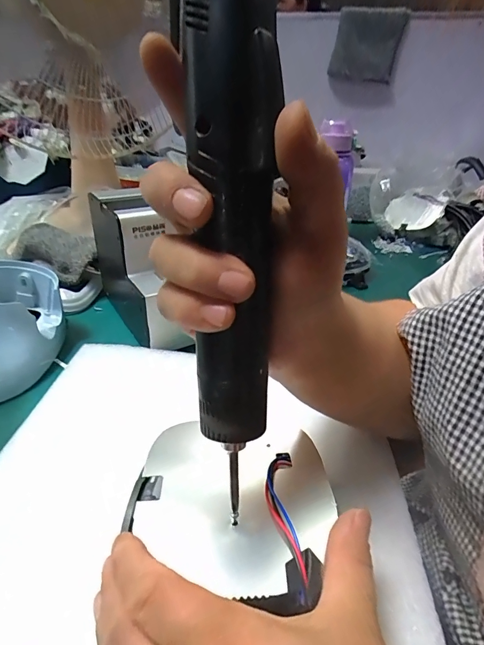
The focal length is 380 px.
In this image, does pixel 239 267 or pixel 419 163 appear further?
pixel 419 163

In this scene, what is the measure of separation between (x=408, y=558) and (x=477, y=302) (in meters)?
0.161

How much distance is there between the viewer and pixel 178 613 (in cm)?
14.8

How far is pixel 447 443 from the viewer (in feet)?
0.700

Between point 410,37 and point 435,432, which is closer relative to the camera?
point 435,432

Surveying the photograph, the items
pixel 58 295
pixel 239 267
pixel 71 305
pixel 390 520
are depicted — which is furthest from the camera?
pixel 71 305

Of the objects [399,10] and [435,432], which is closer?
[435,432]

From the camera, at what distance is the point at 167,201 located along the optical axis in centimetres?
14.7

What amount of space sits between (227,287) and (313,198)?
0.049 meters

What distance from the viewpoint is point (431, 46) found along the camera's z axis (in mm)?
898

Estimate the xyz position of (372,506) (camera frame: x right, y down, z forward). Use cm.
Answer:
(9.0, 12.7, 26.5)

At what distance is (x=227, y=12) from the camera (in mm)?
148

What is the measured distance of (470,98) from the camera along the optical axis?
0.943m

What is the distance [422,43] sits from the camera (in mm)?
888

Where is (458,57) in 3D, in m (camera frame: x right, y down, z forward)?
(0.507, -0.623, 0.917)

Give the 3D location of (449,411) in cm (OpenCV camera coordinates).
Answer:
(11.5, 4.9, 21.3)

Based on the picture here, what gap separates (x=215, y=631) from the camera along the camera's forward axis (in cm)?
14.5

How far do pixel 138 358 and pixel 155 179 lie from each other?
0.282m

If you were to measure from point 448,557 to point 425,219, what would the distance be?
2.158 feet

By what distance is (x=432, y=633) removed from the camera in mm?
204

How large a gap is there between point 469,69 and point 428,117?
0.138 metres

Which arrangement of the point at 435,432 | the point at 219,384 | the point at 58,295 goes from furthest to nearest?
the point at 58,295, the point at 435,432, the point at 219,384

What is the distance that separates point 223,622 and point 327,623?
0.141ft
